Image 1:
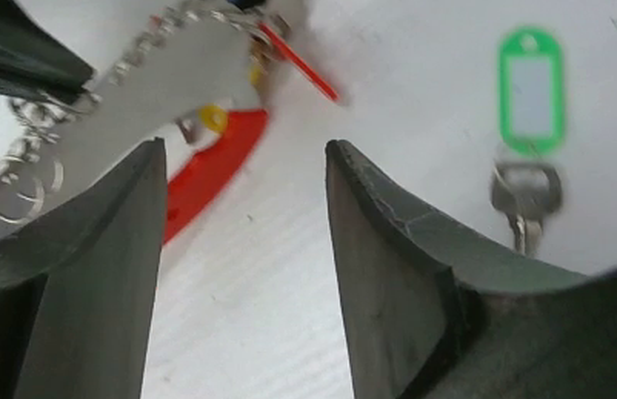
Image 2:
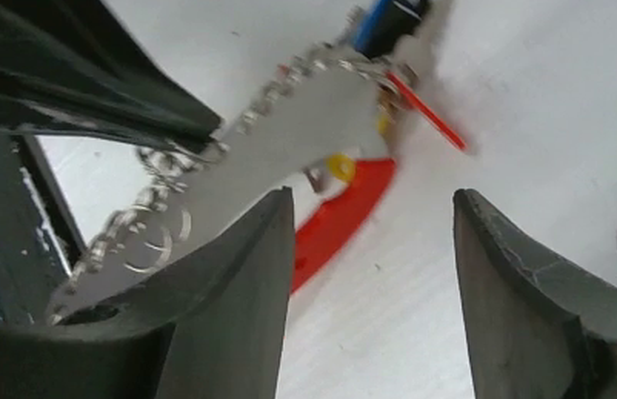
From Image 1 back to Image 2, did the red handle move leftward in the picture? No
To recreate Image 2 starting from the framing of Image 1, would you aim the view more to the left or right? Left
